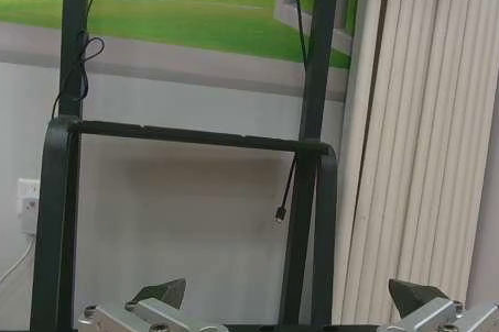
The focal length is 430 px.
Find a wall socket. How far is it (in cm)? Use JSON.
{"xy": [28, 186], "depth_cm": 98.3}
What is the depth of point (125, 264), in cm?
106.4
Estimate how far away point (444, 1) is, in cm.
98.2
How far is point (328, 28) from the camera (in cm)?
95.1
